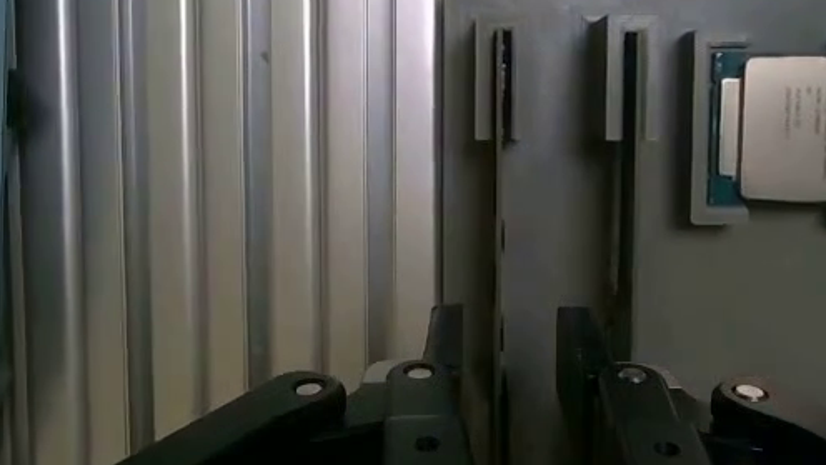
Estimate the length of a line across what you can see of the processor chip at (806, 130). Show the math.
Real size ≈ 4.2 cm
Endpoints: (806, 57), (806, 200)
Apparent size = 200 − 57 = 143 px
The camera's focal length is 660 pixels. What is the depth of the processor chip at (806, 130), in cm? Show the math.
Distance from the camera = focal length × real size ÷ apparent size = 660 × 4.2 ÷ 143 = 19.4 cm
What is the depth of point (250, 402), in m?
0.098
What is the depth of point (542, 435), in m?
0.208
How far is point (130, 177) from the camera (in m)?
0.214
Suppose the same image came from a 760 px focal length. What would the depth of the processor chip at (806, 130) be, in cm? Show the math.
Distance from the camera = focal length × real size ÷ apparent size = 760 × 4.2 ÷ 143 = 22.3 cm
